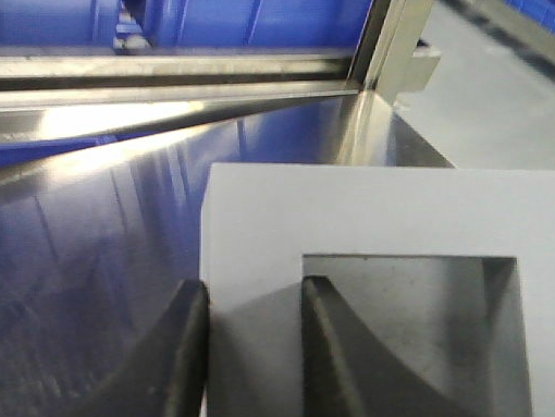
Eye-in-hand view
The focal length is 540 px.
farther from viewpoint pixel x=61, y=12 vs pixel x=250, y=281 = pixel x=61, y=12
pixel x=461, y=408 distance from viewpoint = 7 cm
lens-to-pixel x=189, y=324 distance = 9 cm
